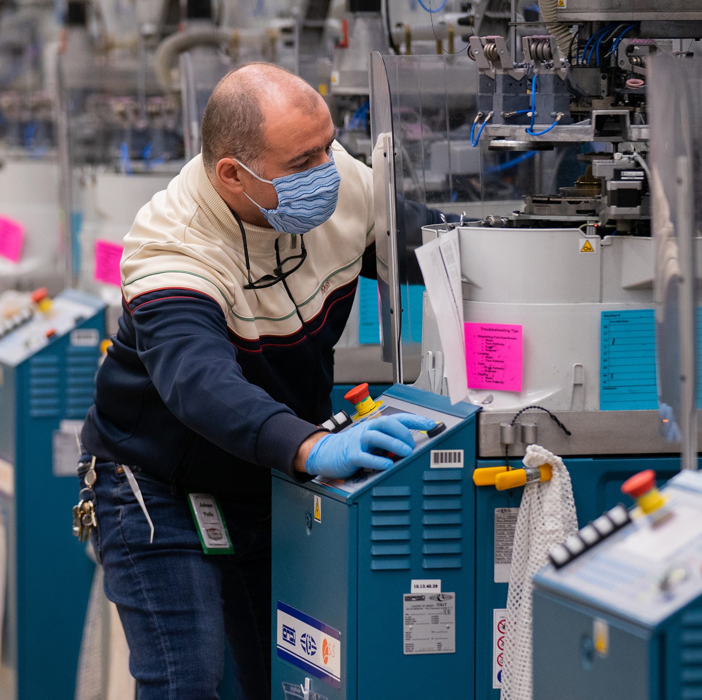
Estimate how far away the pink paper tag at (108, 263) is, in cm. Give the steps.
Edges: (108, 240), (106, 283)
True span ≈ 8.5 cm
Span in the image = √((108 - 106)² + (283 - 240)²) = 43 px
Focal length ≈ 3360 px
Distance = focal length × true span / span in the image = 3360 × 8.5 / 43 = 664.2 cm
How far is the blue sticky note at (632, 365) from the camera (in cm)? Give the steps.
Edges: (626, 310), (629, 410)
True span ≈ 14.6 cm
Span in the image = √((629 - 626)² + (410 - 310)²) = 100 px
Distance = focal length × true span / span in the image = 3360 × 14.6 / 100 = 490.6 cm
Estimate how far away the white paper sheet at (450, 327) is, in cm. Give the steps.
Edges: (443, 232), (454, 404)
True span ≈ 25.0 cm
Span in the image = √((454 - 443)² + (404 - 232)²) = 172 px
Distance = focal length × true span / span in the image = 3360 × 25.0 / 172 = 488.4 cm
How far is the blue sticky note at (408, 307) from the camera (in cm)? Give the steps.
Edges: (369, 278), (369, 344)
True span ≈ 11.3 cm
Span in the image = 344 - 278 = 66 px
Distance = focal length × true span / span in the image = 3360 × 11.3 / 66 = 575.3 cm
